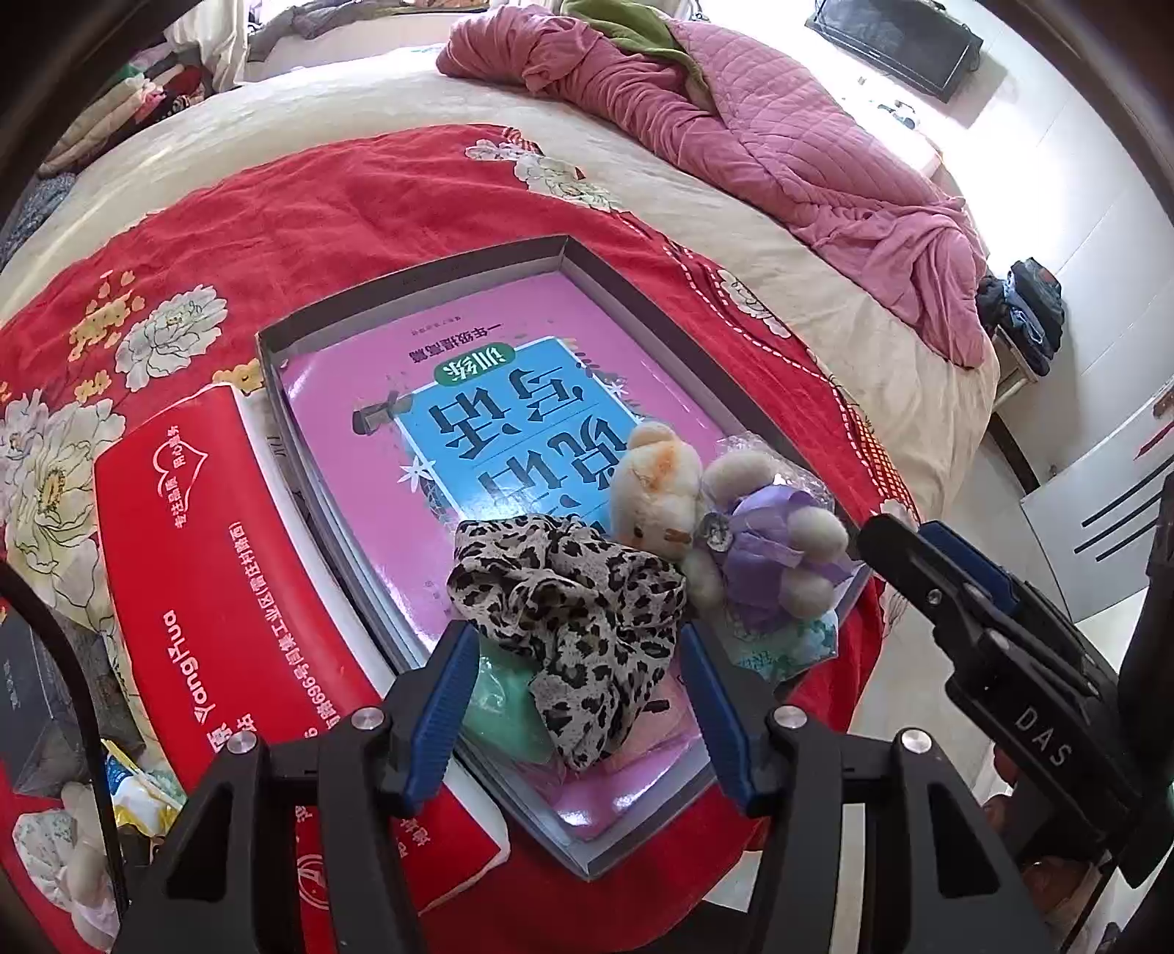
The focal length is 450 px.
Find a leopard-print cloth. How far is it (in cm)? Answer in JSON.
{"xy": [564, 597], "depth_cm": 13.1}
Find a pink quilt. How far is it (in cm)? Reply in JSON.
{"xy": [850, 194], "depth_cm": 48.5}
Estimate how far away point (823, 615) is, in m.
0.166
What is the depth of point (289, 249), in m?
0.263
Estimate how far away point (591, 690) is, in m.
0.121
